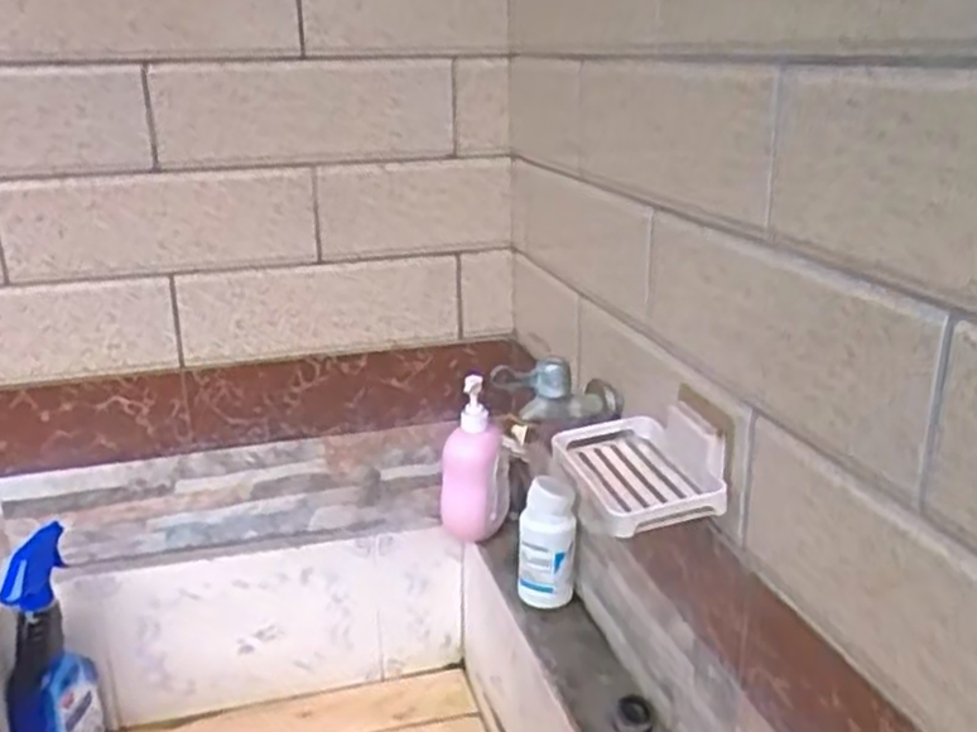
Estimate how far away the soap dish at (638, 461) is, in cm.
65.0
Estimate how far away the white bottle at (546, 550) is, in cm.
93.5
